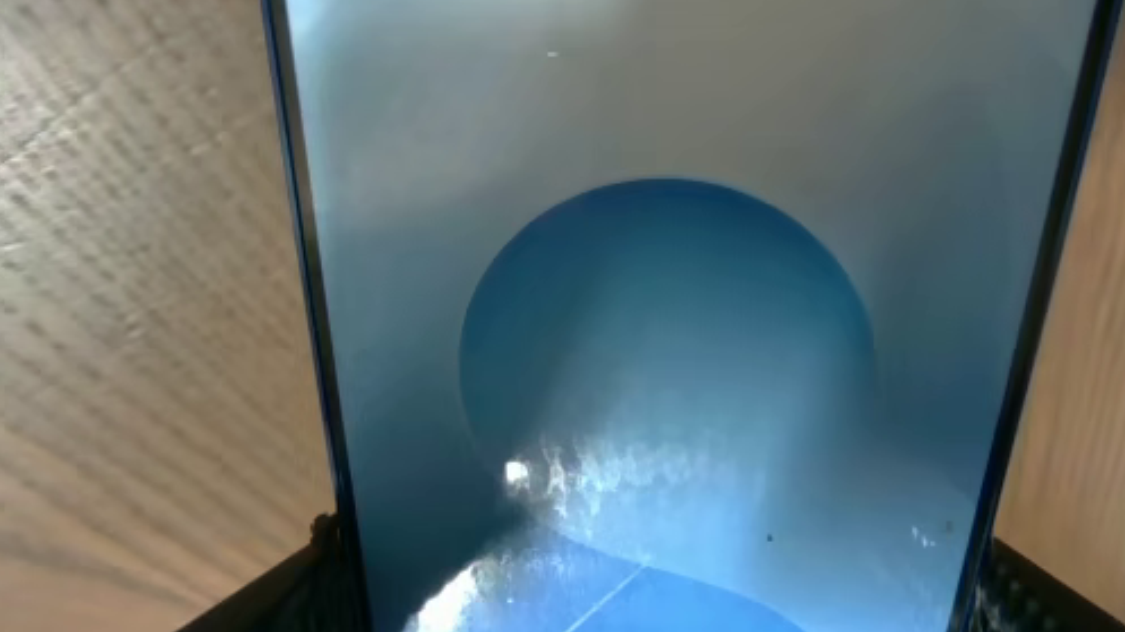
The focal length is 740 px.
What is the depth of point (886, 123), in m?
0.070
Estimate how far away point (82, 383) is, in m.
0.143
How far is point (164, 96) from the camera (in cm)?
11.4
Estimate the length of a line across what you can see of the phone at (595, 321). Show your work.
True size ~ 7.7 cm
Endpoints: (311, 321), (1040, 321)
Size in pixels = 1040 - 311 = 729 px
